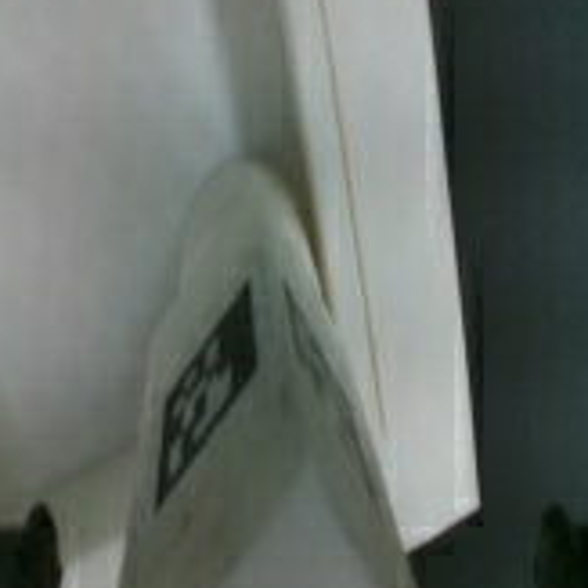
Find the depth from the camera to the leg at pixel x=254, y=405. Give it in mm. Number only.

76

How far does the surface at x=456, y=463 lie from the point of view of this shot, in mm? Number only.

145

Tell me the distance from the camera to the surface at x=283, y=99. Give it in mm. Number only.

146

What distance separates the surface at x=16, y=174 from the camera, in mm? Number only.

140

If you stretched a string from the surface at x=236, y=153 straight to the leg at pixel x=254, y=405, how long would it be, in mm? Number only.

77

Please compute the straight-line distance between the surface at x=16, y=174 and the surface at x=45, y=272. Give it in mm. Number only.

16

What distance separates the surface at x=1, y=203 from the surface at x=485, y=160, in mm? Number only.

128

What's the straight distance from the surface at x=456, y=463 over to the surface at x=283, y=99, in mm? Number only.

67

